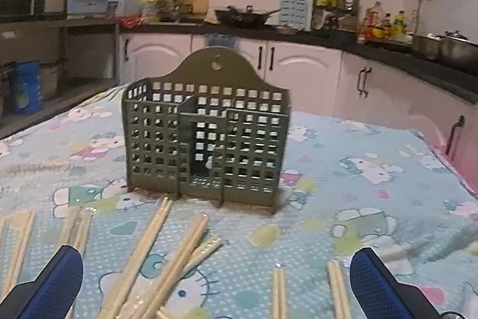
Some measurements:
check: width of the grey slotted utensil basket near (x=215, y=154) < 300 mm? Yes
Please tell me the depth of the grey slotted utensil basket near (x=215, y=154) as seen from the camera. 346 mm
